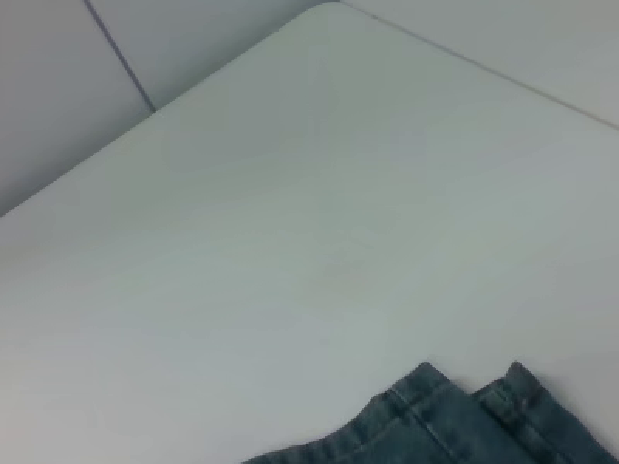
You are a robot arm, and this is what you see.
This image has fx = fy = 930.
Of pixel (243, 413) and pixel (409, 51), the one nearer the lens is pixel (243, 413).
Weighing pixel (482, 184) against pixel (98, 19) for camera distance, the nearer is pixel (482, 184).
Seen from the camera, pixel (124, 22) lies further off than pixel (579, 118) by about eighteen centimetres.
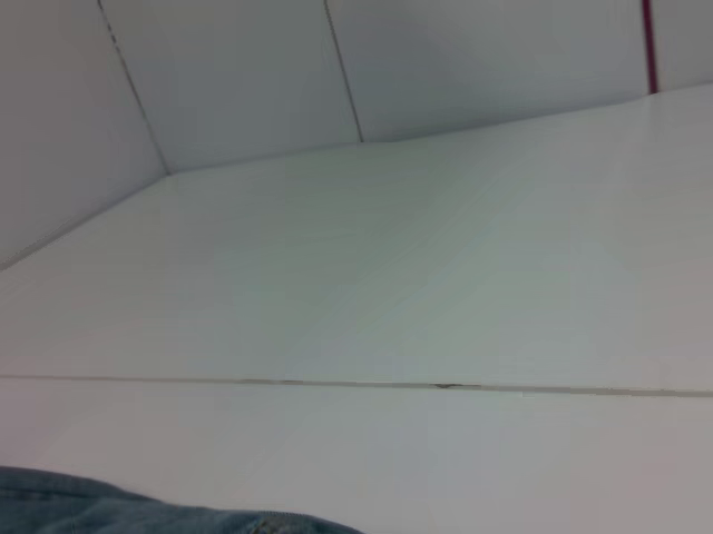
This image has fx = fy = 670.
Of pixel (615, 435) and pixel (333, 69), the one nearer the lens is pixel (615, 435).
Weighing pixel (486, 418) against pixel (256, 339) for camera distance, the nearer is pixel (486, 418).
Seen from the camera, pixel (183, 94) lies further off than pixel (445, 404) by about sixty-five centimetres.
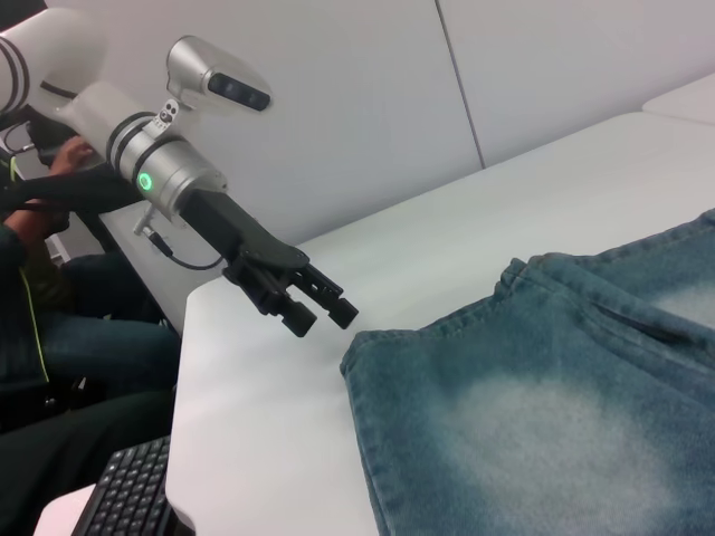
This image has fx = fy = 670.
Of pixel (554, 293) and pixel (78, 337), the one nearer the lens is pixel (554, 293).
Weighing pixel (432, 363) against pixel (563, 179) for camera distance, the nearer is pixel (432, 363).
